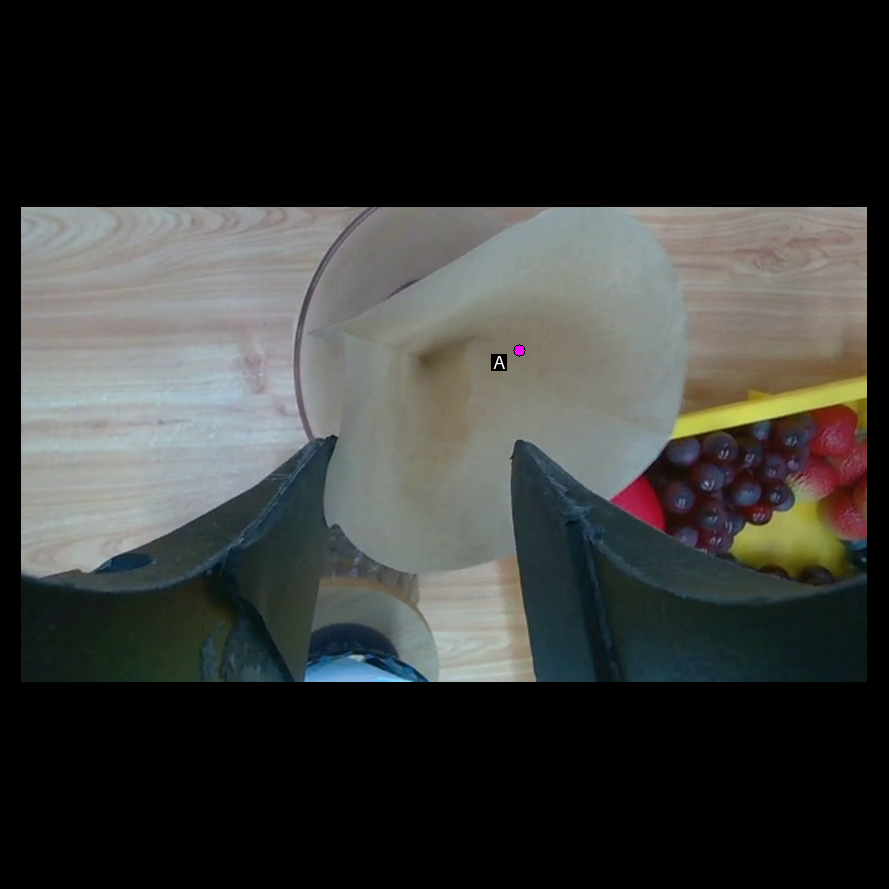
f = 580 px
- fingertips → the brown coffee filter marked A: 0.037 m.
